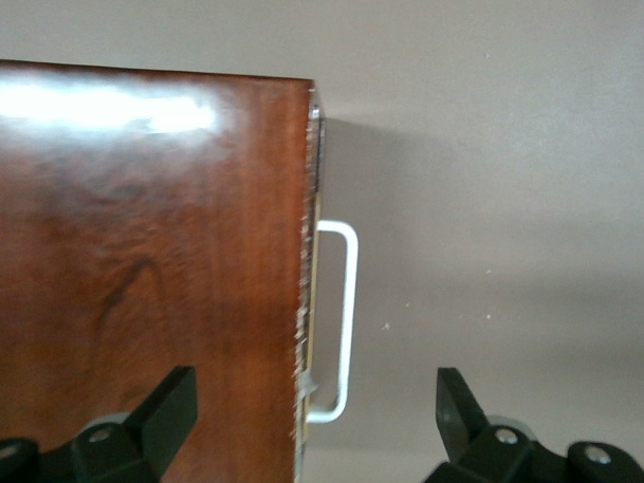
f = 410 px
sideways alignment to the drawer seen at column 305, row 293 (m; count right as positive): -0.014
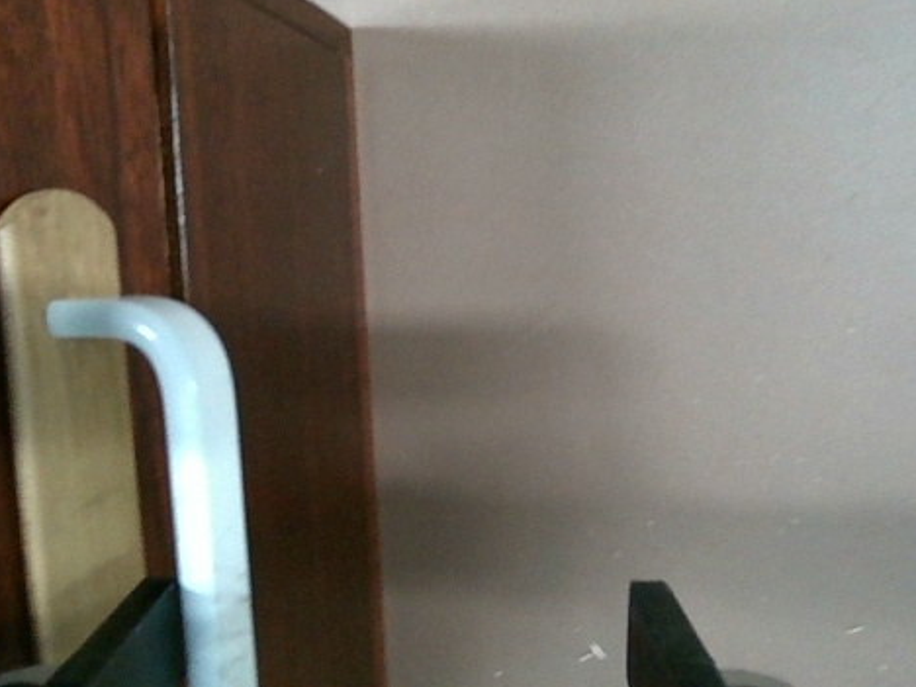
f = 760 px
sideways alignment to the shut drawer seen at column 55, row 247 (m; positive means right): -0.066
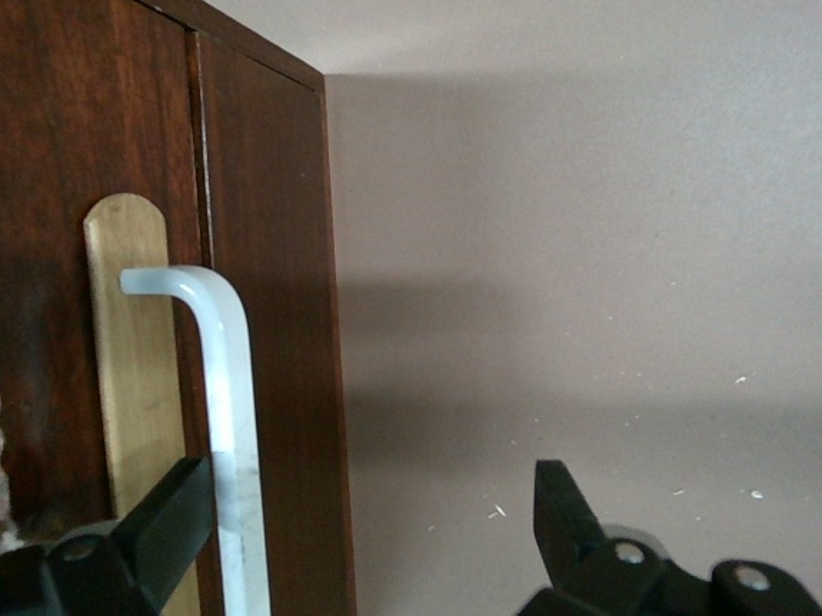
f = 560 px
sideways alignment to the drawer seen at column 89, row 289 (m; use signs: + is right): -0.074
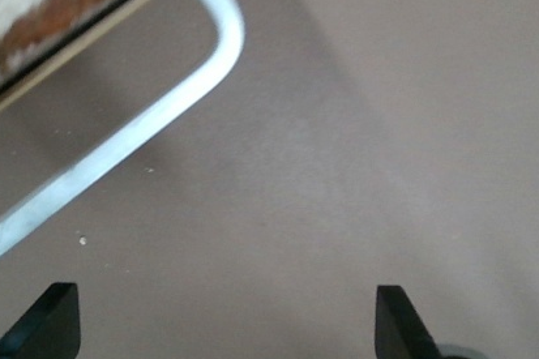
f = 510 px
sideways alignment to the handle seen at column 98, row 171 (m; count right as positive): -0.079
